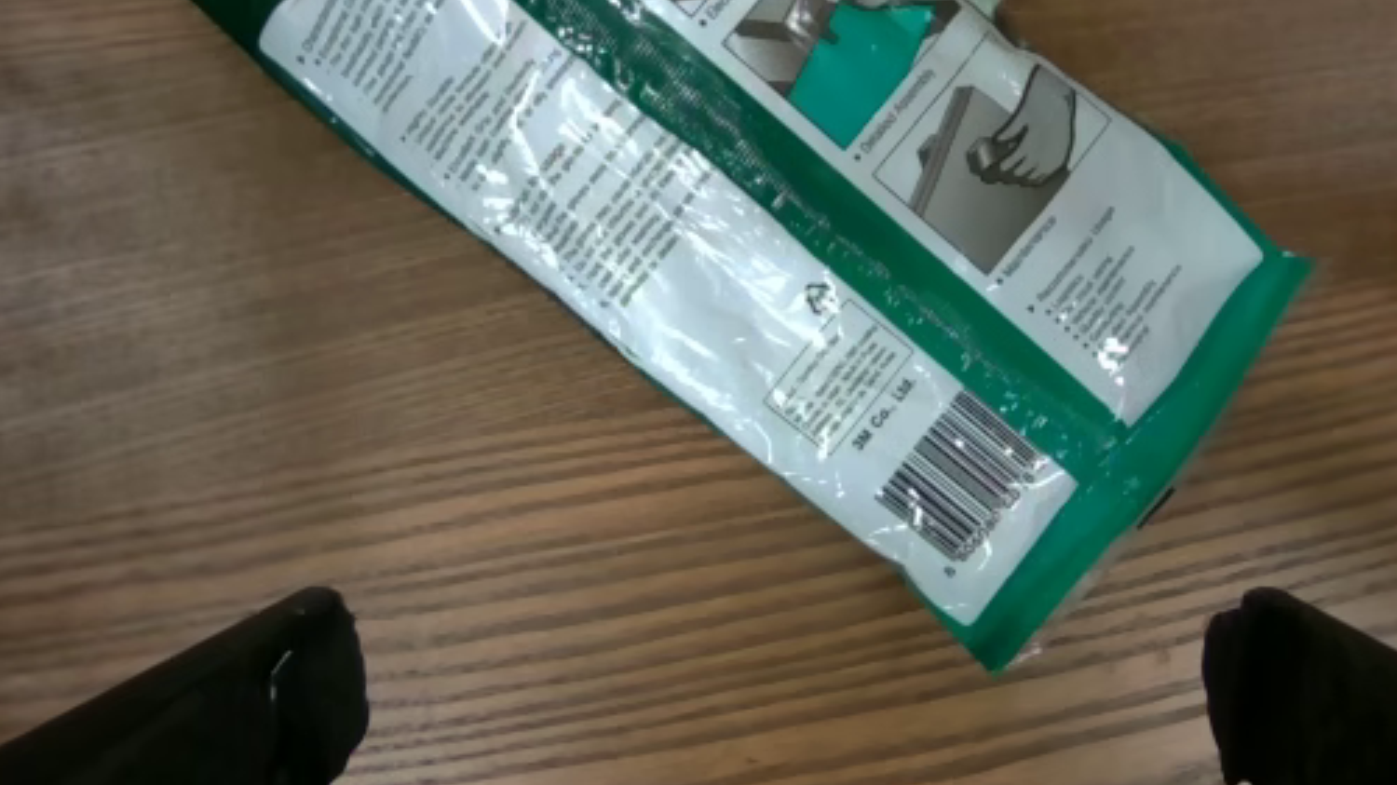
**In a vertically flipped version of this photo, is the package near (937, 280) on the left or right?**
right

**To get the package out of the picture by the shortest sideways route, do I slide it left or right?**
right

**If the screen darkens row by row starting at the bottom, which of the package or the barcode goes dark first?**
the barcode

